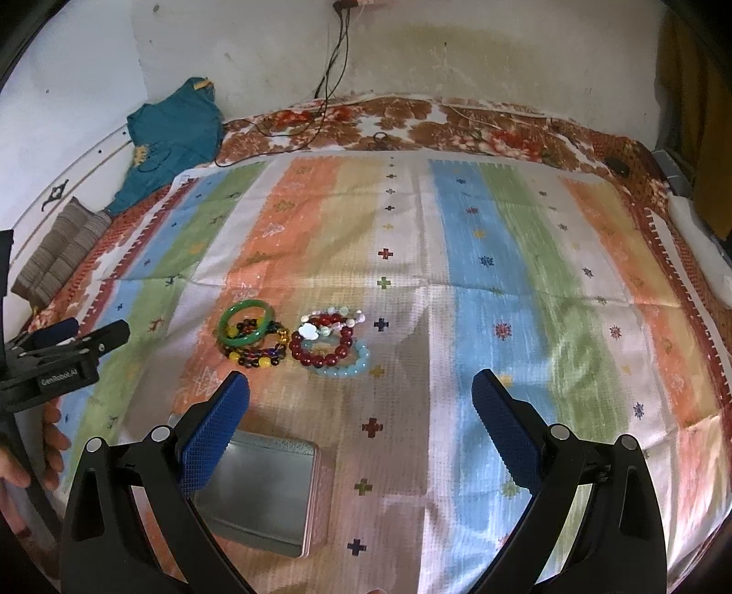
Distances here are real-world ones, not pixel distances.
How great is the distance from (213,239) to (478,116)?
77.6 cm

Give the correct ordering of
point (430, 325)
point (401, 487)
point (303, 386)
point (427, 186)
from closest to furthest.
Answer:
point (401, 487) → point (303, 386) → point (430, 325) → point (427, 186)

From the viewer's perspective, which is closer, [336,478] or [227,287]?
[336,478]

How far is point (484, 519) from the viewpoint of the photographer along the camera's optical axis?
17.3cm

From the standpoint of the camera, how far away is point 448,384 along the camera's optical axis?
261 mm

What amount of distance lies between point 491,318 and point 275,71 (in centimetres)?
101.7

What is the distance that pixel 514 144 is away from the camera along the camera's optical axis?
23.85 inches

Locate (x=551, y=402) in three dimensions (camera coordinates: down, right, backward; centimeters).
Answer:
(10.9, 19.6, -23.5)

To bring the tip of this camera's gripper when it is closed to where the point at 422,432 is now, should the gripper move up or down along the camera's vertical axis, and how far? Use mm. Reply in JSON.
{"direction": "down", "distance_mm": 82}

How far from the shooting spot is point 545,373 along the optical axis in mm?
257

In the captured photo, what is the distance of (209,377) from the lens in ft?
0.927

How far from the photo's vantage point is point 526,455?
6.4 cm

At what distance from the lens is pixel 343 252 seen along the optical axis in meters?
0.388

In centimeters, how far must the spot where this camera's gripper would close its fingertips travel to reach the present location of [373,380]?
15.2

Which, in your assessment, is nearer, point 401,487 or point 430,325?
point 401,487

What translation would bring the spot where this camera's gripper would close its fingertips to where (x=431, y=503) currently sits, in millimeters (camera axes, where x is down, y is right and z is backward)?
(129, 53, -50)

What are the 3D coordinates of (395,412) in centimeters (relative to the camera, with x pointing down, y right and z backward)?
(10.6, 2.8, -24.7)

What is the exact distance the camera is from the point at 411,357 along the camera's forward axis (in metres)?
0.283

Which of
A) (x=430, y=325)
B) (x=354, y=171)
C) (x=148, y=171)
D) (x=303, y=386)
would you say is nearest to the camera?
(x=303, y=386)

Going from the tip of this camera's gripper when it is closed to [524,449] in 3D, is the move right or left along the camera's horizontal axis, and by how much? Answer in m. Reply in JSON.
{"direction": "right", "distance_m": 0.047}

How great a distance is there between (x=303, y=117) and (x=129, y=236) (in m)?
0.647

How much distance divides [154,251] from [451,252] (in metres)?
0.556

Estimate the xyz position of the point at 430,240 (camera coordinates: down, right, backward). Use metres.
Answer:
(-0.085, 0.094, -0.393)

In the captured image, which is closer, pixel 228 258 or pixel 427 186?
pixel 228 258

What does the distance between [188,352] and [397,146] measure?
63.5cm

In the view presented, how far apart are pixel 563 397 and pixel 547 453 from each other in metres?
0.249

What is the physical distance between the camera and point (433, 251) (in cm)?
38.0
